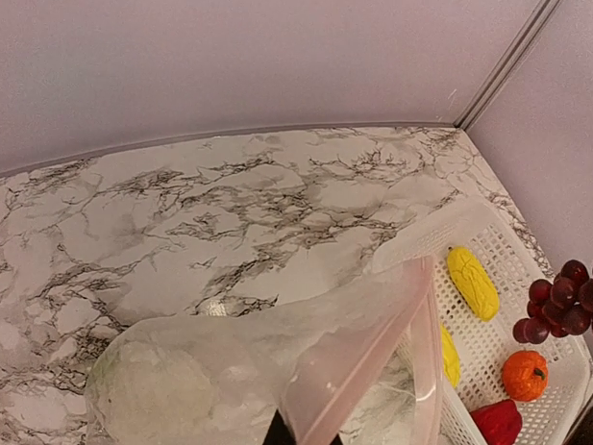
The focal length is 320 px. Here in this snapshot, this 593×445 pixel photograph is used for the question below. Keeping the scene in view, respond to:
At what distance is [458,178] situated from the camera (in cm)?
61.1

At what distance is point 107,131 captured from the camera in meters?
0.433

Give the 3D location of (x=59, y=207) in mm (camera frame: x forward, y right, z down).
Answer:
(370, -331, -23)

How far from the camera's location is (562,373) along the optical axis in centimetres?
34.7

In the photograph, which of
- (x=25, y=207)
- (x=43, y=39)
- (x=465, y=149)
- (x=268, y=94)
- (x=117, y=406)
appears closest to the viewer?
(x=117, y=406)

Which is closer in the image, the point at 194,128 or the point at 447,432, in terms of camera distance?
the point at 447,432

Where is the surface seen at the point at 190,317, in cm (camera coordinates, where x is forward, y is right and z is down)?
(34.6, -12.1, 10.8)

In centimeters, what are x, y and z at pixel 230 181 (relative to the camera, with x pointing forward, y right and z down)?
(46.3, -9.6, -6.0)

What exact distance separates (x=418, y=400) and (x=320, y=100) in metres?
0.499

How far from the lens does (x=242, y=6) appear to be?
1.170ft

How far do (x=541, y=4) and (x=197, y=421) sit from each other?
0.934 metres

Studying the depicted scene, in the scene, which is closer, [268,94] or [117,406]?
[117,406]

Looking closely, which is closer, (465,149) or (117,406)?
(117,406)

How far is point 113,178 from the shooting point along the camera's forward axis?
0.417 meters

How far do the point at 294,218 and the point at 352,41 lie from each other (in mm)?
298

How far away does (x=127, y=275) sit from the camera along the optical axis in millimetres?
352

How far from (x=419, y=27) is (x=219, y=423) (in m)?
0.646

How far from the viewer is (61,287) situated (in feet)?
1.044

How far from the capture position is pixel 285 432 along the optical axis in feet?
0.213

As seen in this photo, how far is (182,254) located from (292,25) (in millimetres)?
348

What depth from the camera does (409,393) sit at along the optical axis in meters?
0.354

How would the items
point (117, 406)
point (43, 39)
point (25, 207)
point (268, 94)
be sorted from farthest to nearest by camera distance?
point (268, 94), point (25, 207), point (43, 39), point (117, 406)

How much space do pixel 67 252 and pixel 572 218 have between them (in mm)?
908
